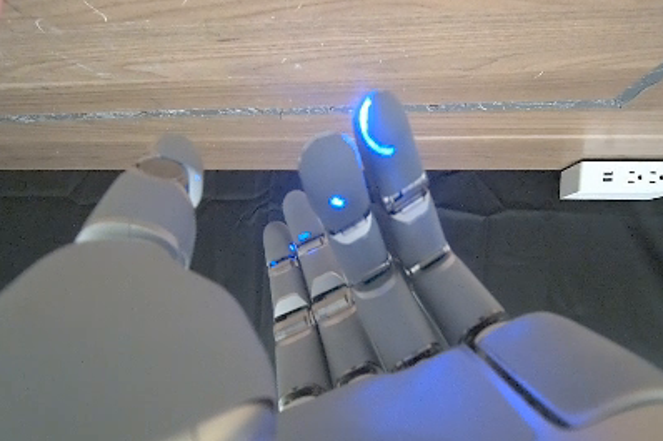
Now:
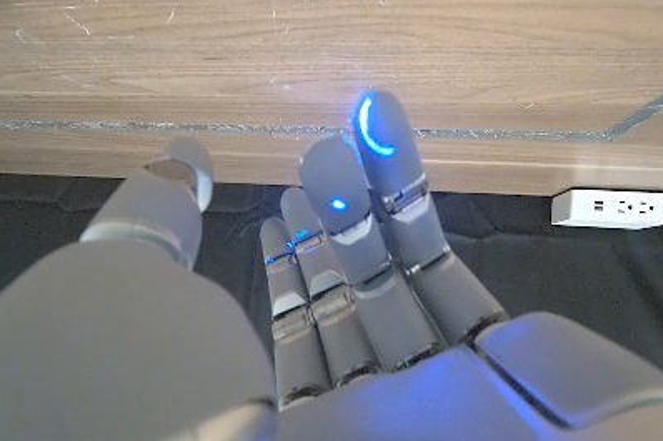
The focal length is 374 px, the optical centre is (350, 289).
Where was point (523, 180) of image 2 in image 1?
[532, 154]
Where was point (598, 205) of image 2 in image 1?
[608, 177]
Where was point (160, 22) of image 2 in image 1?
[176, 4]
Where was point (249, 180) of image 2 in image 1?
[257, 166]
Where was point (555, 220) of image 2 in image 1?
[564, 194]
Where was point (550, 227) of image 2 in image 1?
[559, 201]
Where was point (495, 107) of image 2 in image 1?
[504, 77]
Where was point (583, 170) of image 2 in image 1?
[592, 140]
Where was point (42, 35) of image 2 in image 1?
[60, 24]
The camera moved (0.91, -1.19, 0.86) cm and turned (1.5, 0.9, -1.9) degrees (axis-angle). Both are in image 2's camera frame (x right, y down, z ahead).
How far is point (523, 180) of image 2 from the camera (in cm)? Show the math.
Match in image 1: (532, 154)
Lens distortion: small, but non-square pixels can throw off triangulation
Depth ≈ 54.0 cm
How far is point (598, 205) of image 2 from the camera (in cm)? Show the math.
Match in image 1: (608, 177)
Lens distortion: small, but non-square pixels can throw off triangulation
Depth ≈ 55.7 cm
